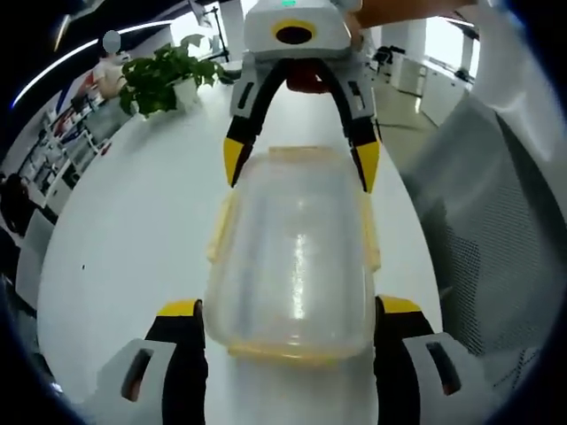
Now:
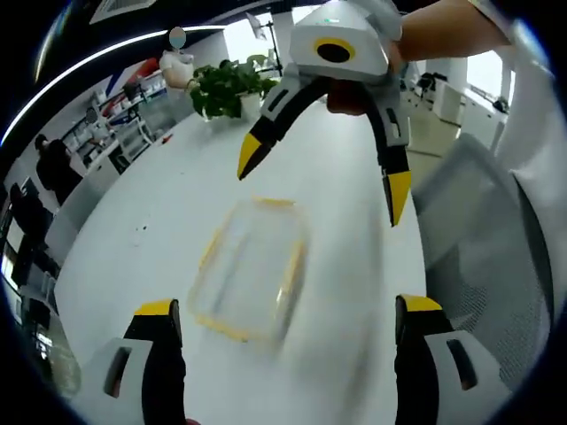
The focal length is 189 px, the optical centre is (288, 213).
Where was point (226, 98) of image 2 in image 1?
[158, 90]
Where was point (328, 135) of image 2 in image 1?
[278, 111]
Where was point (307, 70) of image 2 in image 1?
moved
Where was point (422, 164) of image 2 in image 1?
[384, 136]
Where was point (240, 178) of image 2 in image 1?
moved
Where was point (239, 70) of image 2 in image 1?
[172, 55]
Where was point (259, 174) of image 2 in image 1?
[191, 177]
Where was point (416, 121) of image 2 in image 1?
[374, 94]
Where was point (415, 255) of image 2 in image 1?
[421, 266]
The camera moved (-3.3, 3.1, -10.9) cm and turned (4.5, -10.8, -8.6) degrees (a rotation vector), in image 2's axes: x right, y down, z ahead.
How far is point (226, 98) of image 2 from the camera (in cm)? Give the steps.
Same point in image 1: (158, 90)
Lens distortion: too large to triangulate
Depth by eye ≈ 57.8 cm
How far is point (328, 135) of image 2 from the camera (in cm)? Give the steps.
Same point in image 1: (278, 111)
Lens distortion: too large to triangulate
Depth by eye ≈ 51.5 cm
